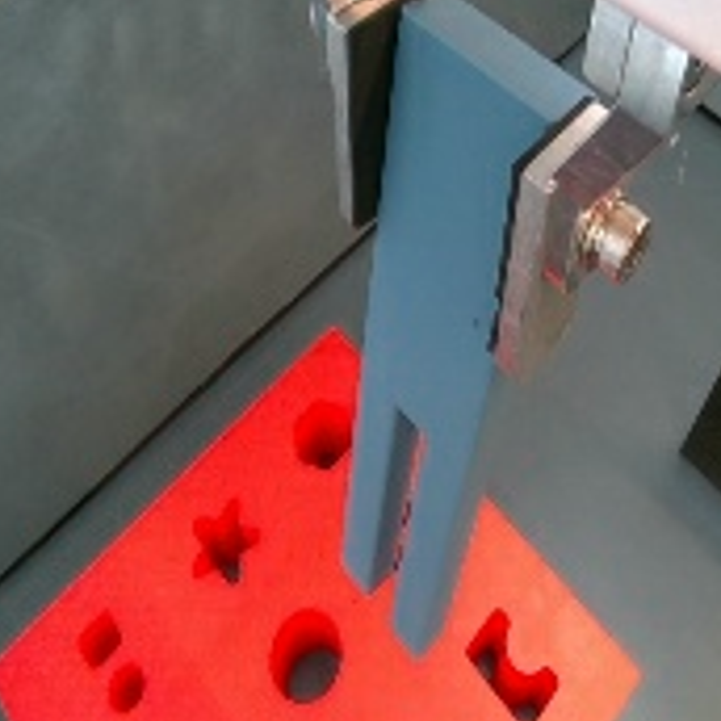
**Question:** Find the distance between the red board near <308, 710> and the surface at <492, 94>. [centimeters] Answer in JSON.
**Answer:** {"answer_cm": 25.3}

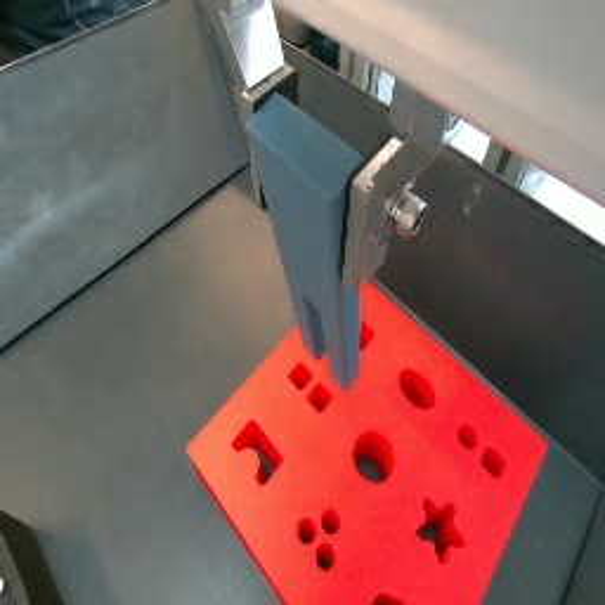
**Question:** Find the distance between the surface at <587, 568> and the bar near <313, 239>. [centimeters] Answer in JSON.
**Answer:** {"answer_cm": 35.5}

